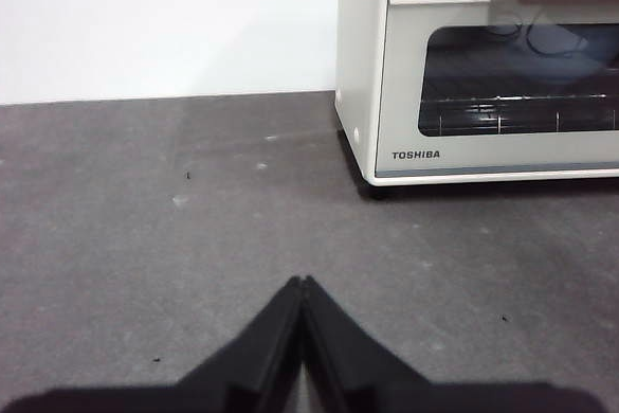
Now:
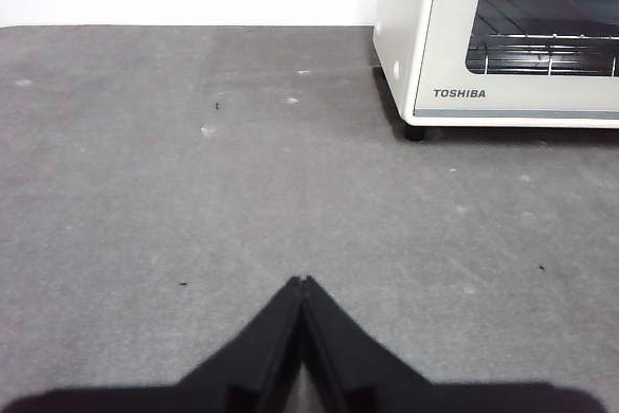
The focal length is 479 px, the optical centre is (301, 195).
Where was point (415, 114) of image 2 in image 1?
[376, 176]
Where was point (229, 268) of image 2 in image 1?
[202, 340]
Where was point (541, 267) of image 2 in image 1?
[504, 318]
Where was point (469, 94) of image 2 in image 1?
[424, 155]
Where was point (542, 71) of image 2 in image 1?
[492, 128]
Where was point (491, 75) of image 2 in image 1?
[444, 137]
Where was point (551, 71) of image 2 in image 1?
[501, 128]
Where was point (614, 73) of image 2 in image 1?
[558, 128]
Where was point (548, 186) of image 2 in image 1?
[506, 237]
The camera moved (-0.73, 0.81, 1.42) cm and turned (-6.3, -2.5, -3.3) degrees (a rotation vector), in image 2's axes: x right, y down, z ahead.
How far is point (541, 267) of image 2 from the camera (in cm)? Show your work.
In image 1: (504, 318)
Lens distortion: small
Corrected for the turn = (504, 318) rotated by (6.3, 2.5, 3.3) degrees = (518, 277)
Parallax in x = 518 - 541 = -23 px
Pixels from centre = 518 - 301 = 217 px
Depth = (focal length * move right - pixels from centre * move ahead) / parallax = (479 * (-0.73) - 217 * 1.42) / (-23) = (-349.67 - 308.14) / (-23) = -657.81 / (-23) = 28.6 cm
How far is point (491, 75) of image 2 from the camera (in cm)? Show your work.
In image 1: (444, 137)
Lens distortion: small
Corrected for the turn = (444, 137) rotated by (6.3, 2.5, 3.3) degrees = (475, 91)
Parallax in x = 475 - 491 = -16 px
Pixels from centre = 475 - 301 = 174 px
Depth = (focal length * move right - pixels from centre * move ahead) / parallax = (479 * (-0.73) - 174 * 1.42) / (-16) = (-349.67 - 247.08) / (-16) = -596.75 / (-16) = 37.3 cm
